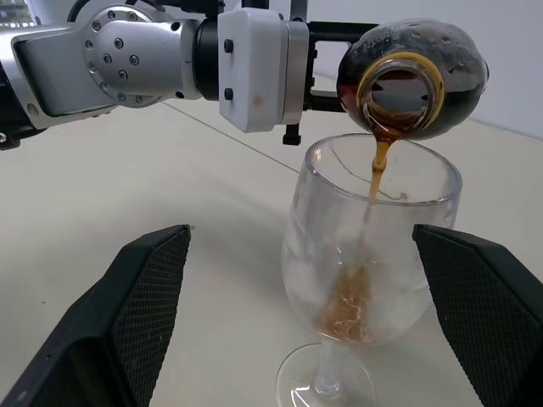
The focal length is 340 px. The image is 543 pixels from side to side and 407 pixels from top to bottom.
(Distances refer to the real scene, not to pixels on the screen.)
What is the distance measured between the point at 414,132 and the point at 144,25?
0.541 ft

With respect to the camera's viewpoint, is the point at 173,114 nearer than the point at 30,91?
No

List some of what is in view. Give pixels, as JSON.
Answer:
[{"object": "tilted bottle", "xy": [413, 78]}, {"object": "wine glass", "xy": [361, 279]}]

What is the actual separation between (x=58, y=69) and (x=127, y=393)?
21.7 cm

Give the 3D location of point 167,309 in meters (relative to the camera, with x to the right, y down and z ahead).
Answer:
(-0.025, 0.027, 0.081)

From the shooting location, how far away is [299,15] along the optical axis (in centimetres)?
16.7

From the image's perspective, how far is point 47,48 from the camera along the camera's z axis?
20.2 centimetres

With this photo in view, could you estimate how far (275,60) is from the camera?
0.493 feet

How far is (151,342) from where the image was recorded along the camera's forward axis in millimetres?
71

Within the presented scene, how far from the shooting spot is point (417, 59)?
0.117 metres

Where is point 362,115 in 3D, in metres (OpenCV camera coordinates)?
(0.040, -0.037, 0.142)

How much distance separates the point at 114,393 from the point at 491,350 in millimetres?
75

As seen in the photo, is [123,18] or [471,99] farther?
[123,18]

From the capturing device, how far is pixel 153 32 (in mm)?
194

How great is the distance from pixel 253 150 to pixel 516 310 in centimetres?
45.9

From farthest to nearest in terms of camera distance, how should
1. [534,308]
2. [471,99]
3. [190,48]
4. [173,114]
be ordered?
1. [173,114]
2. [190,48]
3. [471,99]
4. [534,308]

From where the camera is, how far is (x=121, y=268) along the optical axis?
69 mm

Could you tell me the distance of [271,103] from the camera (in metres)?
0.160
